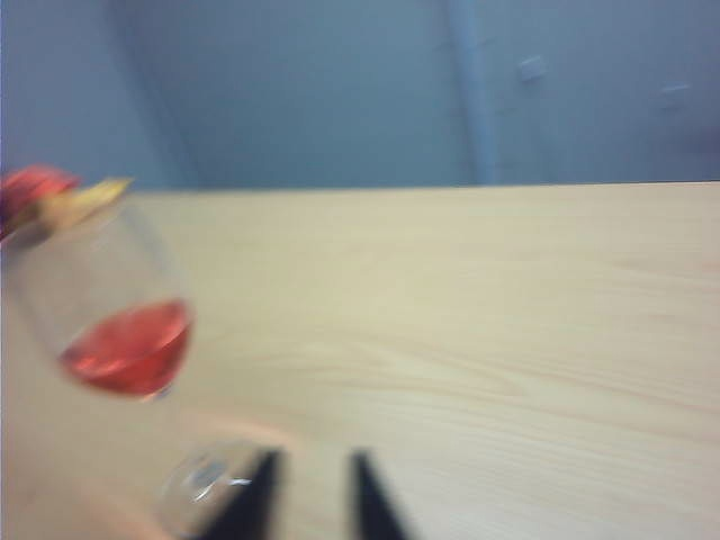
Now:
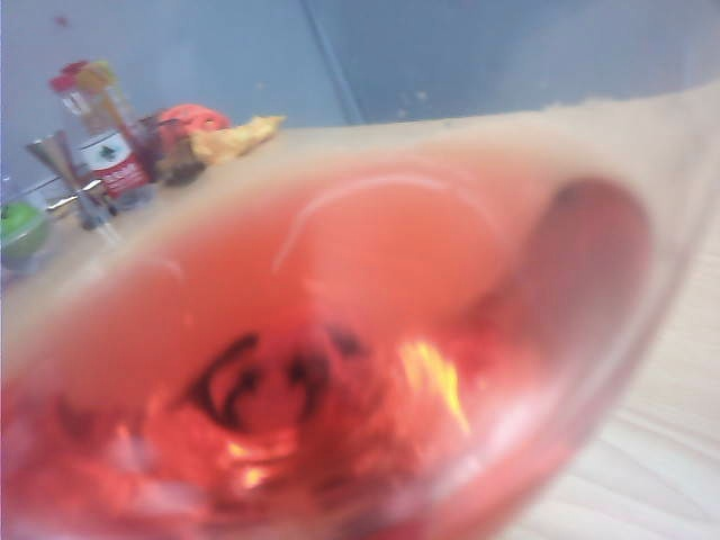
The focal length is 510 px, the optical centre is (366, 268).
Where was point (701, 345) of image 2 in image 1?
[399, 305]
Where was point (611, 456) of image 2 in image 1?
[352, 353]
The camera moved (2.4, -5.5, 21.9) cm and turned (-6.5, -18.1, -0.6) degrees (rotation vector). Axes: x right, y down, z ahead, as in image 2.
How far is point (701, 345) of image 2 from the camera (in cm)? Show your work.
In image 1: (399, 305)
Lens distortion: small
With the camera's turn undone = (399, 305) rotated by (6.5, 18.1, 0.6) degrees = (570, 248)
Parallax in x = 570 − 701 = -131 px
Pixels from centre = 570 − 366 = 204 px
Depth = (focal length × move right − pixels from centre × move ahead) / parallax = (510 × 2.4 − 204 × 21.9) / (-131) = (1224 − 4467.6) / (-131) = -3243.6 / (-131) = 24.8 cm
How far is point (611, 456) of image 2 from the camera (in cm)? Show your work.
In image 1: (352, 353)
Lens distortion: small
With the camera's turn undone = (352, 353) rotated by (6.5, 18.1, 0.6) degrees = (516, 297)
Parallax in y = 297 − 456 = -159 px
Pixels from centre = 297 − 268 = 29 px
Depth = (focal length × move down − pixels from centre × move ahead) / parallax = (510 × (-5.5) − 29 × 21.9) / (-159) = (-2805 − 635.1) / (-159) = -3440.1 / (-159) = 21.6 cm
